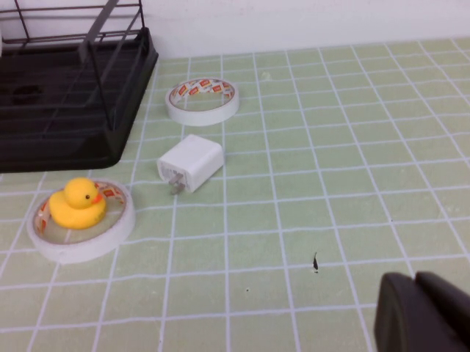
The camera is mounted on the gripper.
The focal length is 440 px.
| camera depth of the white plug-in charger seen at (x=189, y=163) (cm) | 40 |
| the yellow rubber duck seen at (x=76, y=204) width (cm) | 4 |
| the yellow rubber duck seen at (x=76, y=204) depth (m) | 0.37 |
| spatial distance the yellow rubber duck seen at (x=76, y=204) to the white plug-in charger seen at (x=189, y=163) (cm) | 10 |
